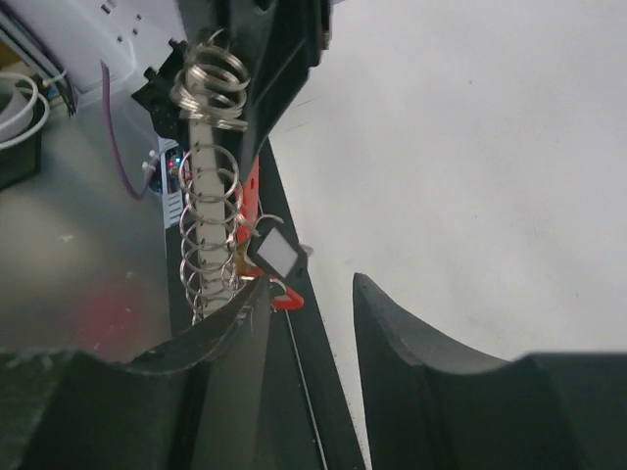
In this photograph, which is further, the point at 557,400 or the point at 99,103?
the point at 99,103

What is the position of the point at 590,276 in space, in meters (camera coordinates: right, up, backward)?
(0.248, -0.033, -0.341)

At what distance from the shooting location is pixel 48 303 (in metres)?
0.485

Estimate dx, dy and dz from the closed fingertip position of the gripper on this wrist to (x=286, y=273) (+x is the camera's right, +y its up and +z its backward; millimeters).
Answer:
(-16, -3, -85)

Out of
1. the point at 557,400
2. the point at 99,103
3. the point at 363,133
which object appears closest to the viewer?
the point at 557,400

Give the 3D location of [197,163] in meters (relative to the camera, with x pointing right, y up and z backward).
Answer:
(-0.046, 0.030, -0.151)

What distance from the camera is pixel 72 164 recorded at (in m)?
0.617

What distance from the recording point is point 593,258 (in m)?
0.348

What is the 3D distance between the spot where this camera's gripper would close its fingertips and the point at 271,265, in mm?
73

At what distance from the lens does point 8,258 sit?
54.5 cm

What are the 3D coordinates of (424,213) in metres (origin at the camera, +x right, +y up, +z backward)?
(0.119, 0.028, -0.414)

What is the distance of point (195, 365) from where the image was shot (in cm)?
6.5

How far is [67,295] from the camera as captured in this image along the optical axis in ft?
1.586

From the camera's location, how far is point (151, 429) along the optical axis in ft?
0.159

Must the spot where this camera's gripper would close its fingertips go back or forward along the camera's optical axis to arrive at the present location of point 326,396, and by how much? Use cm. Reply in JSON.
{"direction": "forward", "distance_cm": 20.0}

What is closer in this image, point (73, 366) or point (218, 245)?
point (73, 366)

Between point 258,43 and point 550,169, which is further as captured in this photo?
point 550,169

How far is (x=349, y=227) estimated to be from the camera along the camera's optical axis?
0.430 m

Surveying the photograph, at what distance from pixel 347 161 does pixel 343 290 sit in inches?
6.79

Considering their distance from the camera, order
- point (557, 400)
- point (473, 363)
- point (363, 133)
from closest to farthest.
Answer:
1. point (557, 400)
2. point (473, 363)
3. point (363, 133)

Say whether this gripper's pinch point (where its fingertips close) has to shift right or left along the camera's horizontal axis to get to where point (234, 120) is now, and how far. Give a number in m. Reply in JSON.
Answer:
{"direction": "left", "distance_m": 0.034}

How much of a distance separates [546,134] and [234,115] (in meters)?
0.395

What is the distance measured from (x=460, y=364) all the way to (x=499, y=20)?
62.0cm

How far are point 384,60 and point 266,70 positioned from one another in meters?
0.443

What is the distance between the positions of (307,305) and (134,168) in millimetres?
361

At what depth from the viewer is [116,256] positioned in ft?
1.625

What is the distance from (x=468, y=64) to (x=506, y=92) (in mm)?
73
